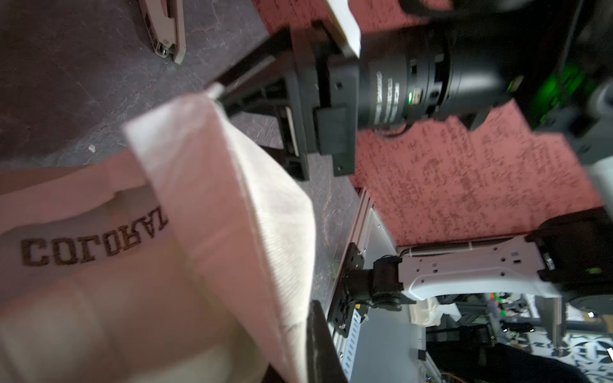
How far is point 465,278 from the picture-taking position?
322 mm

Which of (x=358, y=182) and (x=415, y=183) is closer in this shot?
(x=415, y=183)

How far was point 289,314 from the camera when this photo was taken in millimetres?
73

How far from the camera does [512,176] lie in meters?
0.538

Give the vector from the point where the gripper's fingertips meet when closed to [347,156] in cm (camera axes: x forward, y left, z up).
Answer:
(3.0, -2.5, 6.9)

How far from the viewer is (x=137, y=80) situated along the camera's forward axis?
27.9cm

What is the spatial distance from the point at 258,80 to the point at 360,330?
1.887ft

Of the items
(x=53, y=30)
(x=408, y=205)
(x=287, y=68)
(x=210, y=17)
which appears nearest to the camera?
(x=287, y=68)

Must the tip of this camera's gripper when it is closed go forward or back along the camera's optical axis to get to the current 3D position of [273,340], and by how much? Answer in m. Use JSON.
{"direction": "back", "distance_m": 0.027}

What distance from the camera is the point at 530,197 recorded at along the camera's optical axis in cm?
55.1

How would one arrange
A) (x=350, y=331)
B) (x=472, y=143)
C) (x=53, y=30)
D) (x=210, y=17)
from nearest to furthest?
(x=53, y=30) < (x=210, y=17) < (x=350, y=331) < (x=472, y=143)

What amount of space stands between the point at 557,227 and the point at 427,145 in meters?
0.338

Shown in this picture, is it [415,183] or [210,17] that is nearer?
[210,17]

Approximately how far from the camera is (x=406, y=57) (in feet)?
0.399

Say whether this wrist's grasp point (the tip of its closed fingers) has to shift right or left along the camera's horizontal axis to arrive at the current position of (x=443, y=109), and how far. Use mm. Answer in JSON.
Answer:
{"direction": "right", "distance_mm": 87}

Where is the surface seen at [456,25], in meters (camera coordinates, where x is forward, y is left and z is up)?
(0.118, -0.084, 0.085)

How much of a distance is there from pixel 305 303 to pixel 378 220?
28.64 inches

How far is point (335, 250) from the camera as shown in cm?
52.1

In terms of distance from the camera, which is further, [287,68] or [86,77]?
[86,77]

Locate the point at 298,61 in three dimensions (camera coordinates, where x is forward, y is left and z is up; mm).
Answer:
(104, 2, 58)

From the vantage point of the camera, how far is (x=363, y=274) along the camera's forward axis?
0.463 m

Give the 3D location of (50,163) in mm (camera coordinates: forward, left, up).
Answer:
(204, 241, 24)

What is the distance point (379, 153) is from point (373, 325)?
0.444m

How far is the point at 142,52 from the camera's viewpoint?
0.291 m

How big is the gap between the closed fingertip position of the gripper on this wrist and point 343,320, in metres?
0.426

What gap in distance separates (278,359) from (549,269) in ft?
1.219

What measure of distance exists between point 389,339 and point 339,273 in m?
0.288
